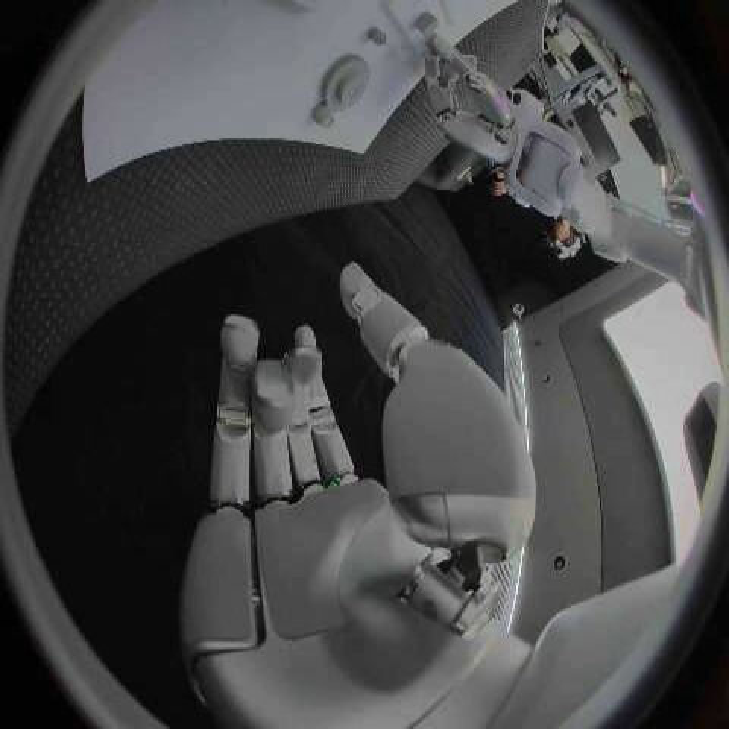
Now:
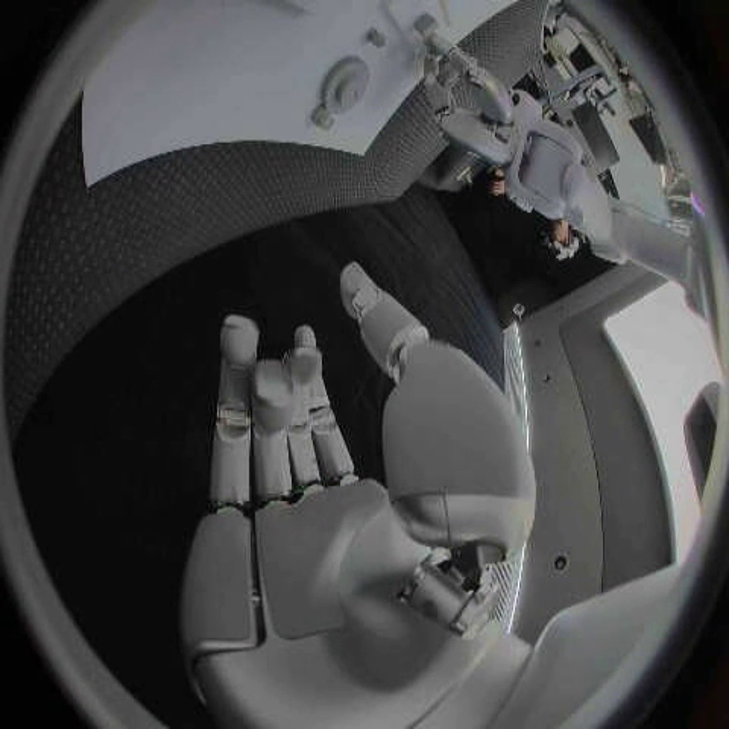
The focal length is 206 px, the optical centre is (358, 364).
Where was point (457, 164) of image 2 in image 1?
[458, 164]
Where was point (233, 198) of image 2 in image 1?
[233, 195]
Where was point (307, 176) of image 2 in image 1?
[308, 175]
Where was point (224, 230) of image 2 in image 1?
[224, 227]
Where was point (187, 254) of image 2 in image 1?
[187, 252]
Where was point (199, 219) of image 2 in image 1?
[199, 216]
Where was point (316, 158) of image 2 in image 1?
[317, 156]
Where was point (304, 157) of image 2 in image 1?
[305, 155]
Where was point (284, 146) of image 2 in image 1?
[285, 144]
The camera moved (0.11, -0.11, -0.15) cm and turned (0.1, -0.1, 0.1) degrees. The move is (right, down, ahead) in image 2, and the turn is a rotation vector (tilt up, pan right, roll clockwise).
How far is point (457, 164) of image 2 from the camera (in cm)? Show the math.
In image 1: (458, 164)
Lens distortion: too large to triangulate
Depth by eye ~ 106.6 cm
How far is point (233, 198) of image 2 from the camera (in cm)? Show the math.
In image 1: (233, 195)
Lens distortion: too large to triangulate
Depth by eye ~ 18.9 cm
